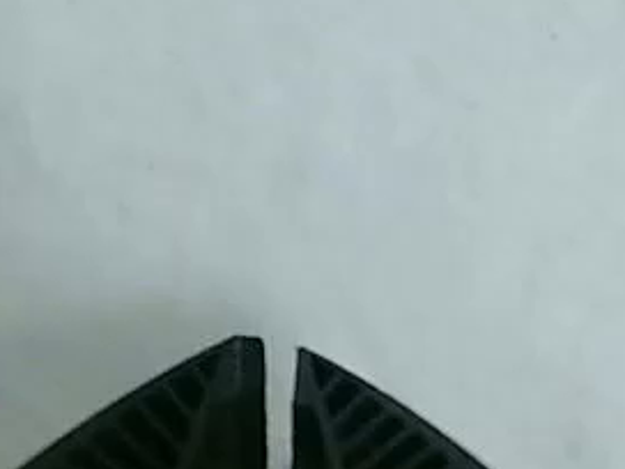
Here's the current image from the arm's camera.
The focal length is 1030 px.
- viewer distance to the surface at <417, 44>: 14.2 cm
- viewer distance to the surface at <529, 122>: 14.0 cm
- front-most of the surface at <366, 410>, the surface at <230, 35>: the surface at <366, 410>
- the surface at <31, 398> observed depth: 13.8 cm
- the surface at <417, 44> to the surface at <529, 122> dist: 1.9 cm
- estimated depth of the surface at <79, 21>: 14.4 cm
- viewer distance to the surface at <72, 263>: 14.0 cm
